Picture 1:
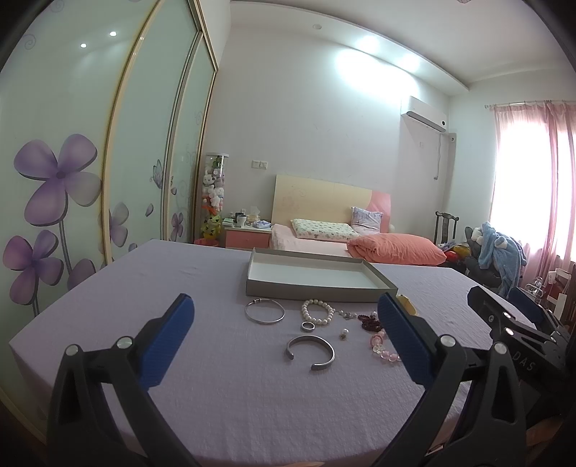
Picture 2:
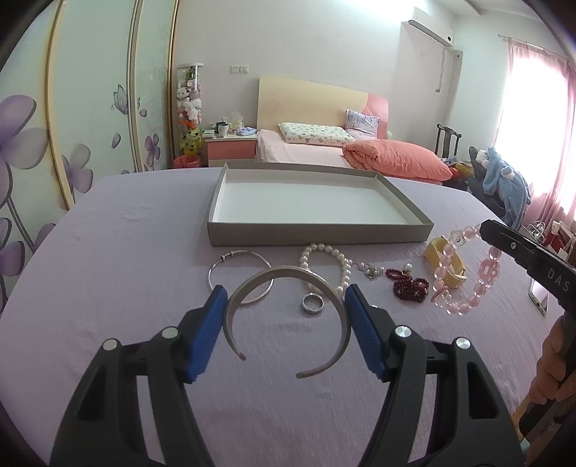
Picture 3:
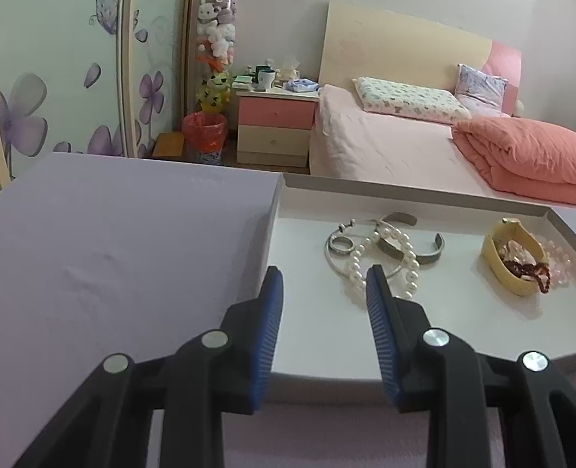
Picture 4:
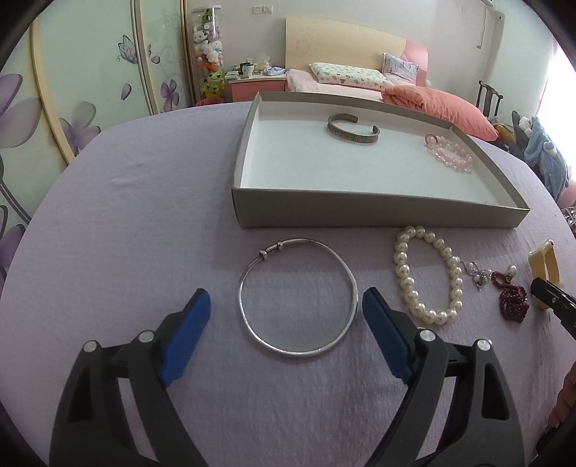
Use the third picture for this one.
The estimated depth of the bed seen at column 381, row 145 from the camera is 130.0 cm.
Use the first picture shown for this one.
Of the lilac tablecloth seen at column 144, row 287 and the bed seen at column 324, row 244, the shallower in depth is the lilac tablecloth.
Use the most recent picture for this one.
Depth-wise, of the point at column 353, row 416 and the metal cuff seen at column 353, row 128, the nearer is the point at column 353, row 416.
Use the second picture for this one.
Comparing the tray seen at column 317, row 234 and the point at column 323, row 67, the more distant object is the point at column 323, row 67.
